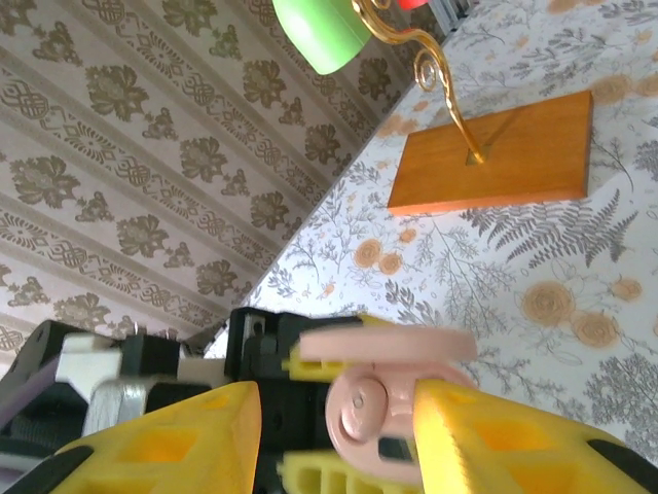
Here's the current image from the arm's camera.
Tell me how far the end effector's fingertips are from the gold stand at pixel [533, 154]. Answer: Roughly 0.391 metres.
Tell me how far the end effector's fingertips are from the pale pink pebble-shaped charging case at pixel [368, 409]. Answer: Roughly 0.053 metres.
